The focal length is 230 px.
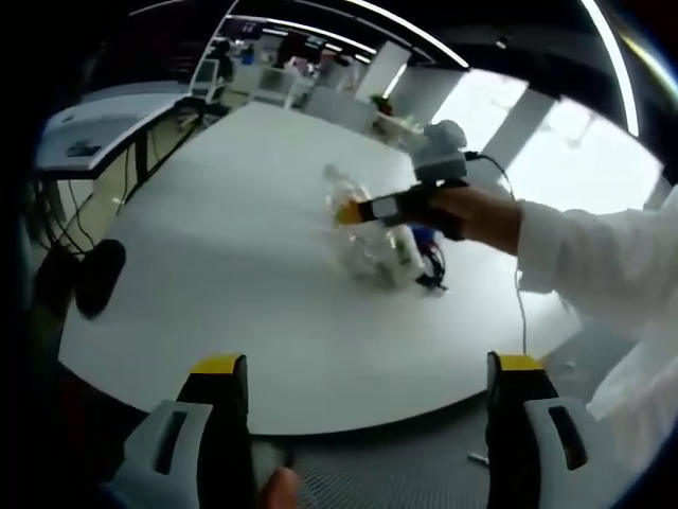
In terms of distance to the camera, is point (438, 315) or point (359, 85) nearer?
point (438, 315)

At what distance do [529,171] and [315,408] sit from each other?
3.173 meters

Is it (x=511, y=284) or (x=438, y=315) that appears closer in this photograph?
(x=438, y=315)

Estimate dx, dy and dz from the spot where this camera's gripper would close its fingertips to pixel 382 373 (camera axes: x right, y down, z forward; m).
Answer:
(0.028, 0.083, 0.120)

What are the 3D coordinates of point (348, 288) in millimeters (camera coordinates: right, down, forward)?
(-19, 38, 312)

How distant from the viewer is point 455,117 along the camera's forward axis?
335.8 centimetres

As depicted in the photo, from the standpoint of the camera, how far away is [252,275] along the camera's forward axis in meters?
0.253

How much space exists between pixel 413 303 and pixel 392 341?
0.091 m

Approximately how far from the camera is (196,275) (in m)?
0.211

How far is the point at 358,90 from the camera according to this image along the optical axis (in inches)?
175.31

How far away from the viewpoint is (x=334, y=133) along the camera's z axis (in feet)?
2.777

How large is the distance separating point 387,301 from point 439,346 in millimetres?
108

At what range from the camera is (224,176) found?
1.136 ft

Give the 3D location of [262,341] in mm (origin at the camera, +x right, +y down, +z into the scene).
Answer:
(-103, 83, 206)

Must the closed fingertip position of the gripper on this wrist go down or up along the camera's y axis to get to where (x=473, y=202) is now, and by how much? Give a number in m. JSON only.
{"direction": "up", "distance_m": 0.117}

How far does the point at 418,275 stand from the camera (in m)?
0.354

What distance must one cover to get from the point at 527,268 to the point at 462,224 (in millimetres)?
97

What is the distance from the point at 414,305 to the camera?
35.0 centimetres

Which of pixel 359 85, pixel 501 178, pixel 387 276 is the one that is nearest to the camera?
pixel 387 276

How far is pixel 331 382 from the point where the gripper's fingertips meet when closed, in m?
0.119

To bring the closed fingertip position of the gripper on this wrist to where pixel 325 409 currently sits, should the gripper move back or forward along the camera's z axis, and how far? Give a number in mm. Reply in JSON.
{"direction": "forward", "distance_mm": 62}

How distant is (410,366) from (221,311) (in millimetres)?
239

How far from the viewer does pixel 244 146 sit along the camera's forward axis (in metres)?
0.452

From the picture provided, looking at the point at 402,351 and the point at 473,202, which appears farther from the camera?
the point at 402,351

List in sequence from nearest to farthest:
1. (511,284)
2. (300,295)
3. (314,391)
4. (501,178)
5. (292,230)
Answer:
(314,391) → (300,295) → (292,230) → (511,284) → (501,178)

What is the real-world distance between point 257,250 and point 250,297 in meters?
0.074

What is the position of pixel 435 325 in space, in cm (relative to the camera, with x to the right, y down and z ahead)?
(12.1, 10.4, 34.3)
